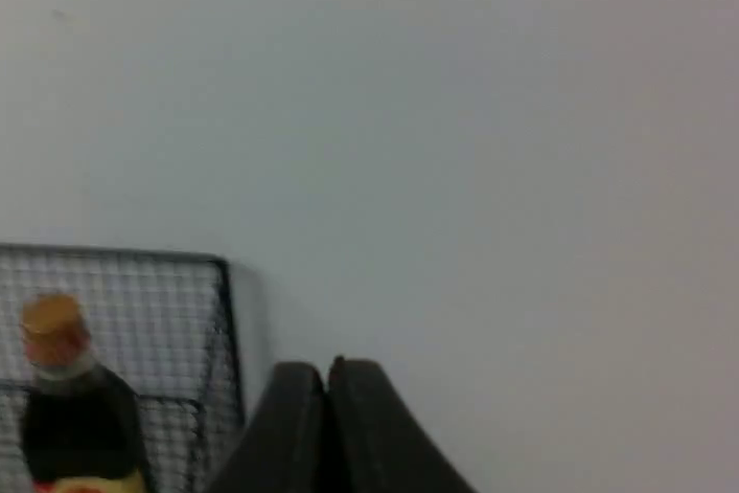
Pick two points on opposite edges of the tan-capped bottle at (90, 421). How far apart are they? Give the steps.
Actual size ≈ 6.6 cm
Opposite edges: (20, 437), (139, 410)
Apparent size = √((139 − 20)² + (437 − 410)²) = 122 px
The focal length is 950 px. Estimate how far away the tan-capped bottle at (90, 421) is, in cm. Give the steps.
Depth = focal length × actual size / apparent size = 950 × 6.6 / 122 = 51.4 cm
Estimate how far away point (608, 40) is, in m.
0.517
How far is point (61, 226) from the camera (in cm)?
63.5
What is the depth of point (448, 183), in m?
0.574
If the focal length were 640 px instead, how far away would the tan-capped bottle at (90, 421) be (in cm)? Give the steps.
Depth = focal length × actual size / apparent size = 640 × 6.6 / 122 = 34.6 cm
